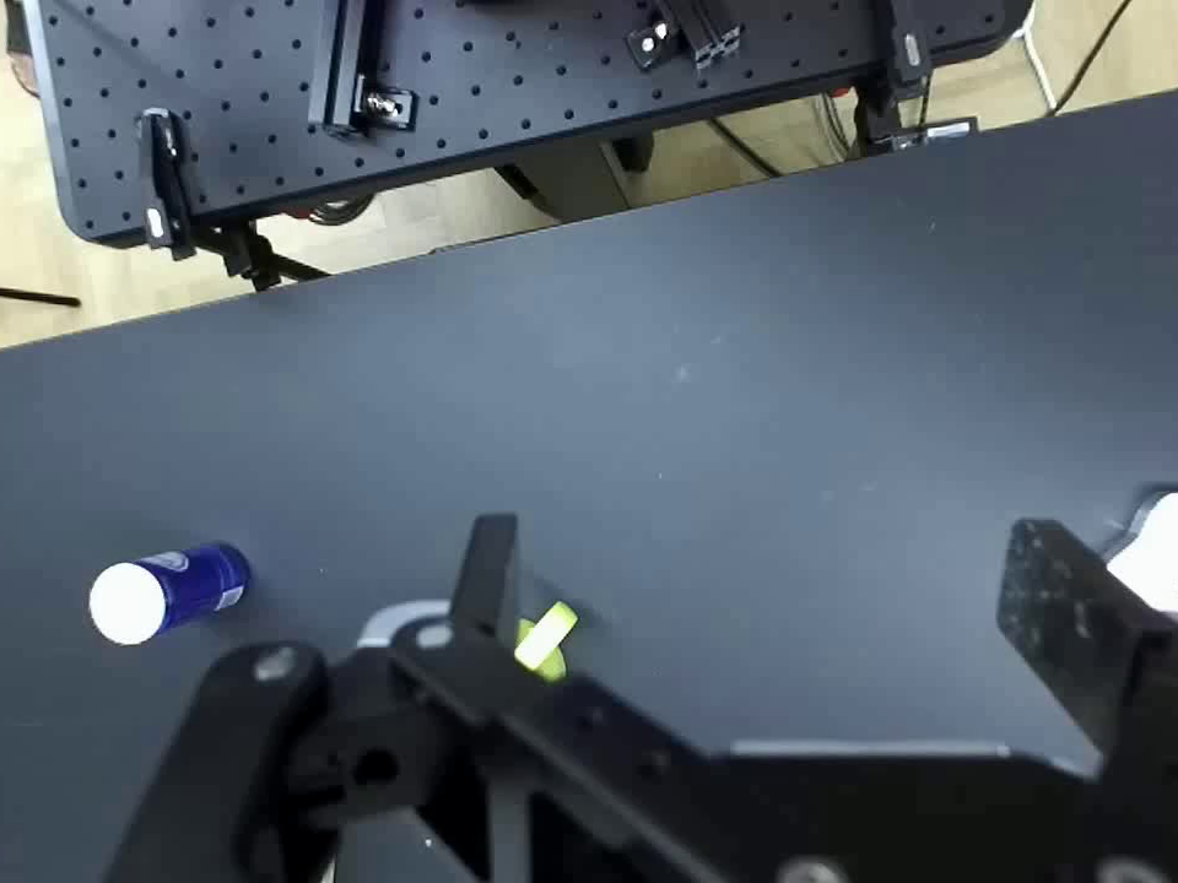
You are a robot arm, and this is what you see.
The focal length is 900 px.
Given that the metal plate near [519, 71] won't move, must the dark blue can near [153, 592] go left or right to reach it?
right
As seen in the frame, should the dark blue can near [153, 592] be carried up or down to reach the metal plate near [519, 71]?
up
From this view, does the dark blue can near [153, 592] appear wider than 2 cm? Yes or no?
yes
